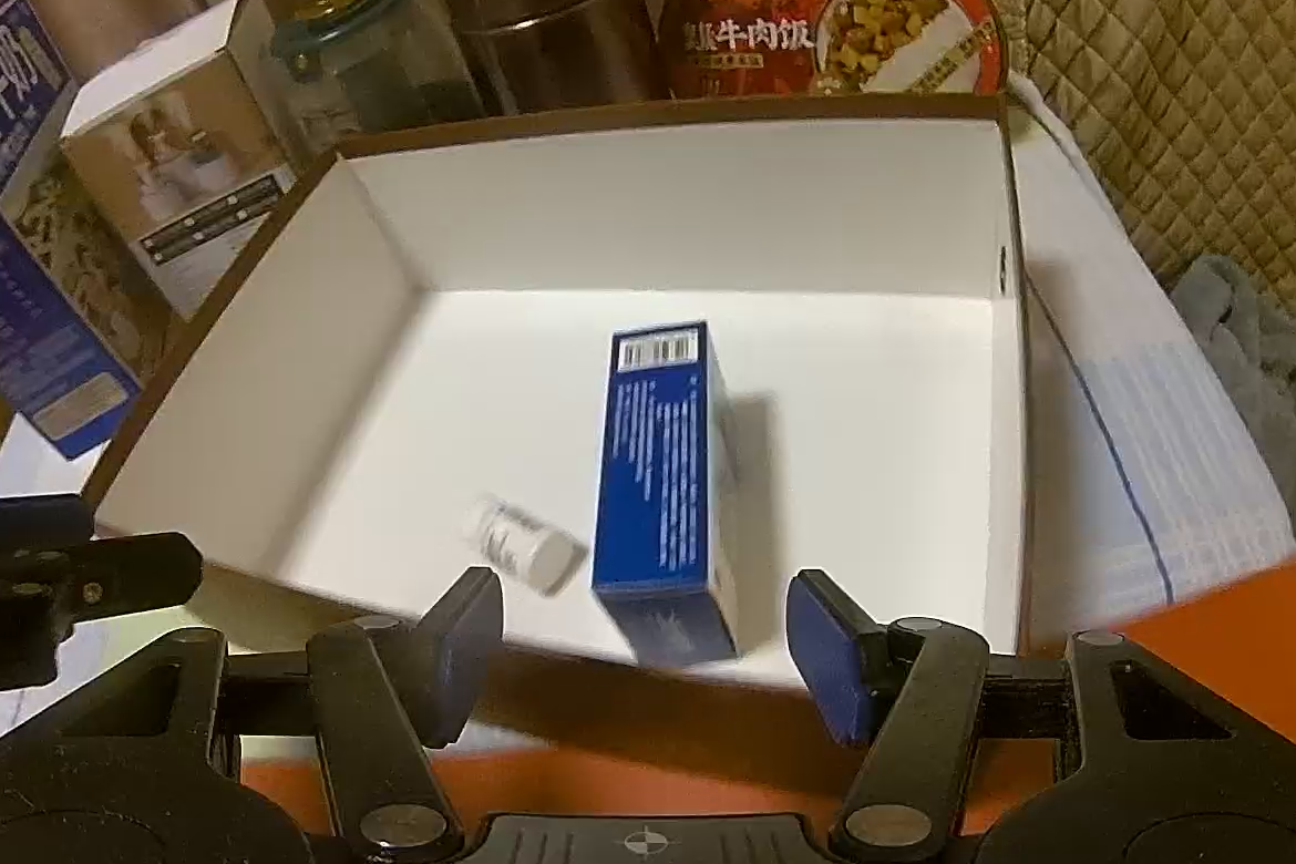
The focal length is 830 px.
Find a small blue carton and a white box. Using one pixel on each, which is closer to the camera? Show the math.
Small blue carton: pixel (661, 574), depth ≈ 26.1 cm
White box: pixel (403, 349), depth ≈ 46.7 cm
Comparison: 26.1 < 46.7
Closer to the camera: small blue carton
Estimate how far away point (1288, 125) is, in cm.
52.1
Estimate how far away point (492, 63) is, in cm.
43.6
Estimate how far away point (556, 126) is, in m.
0.371
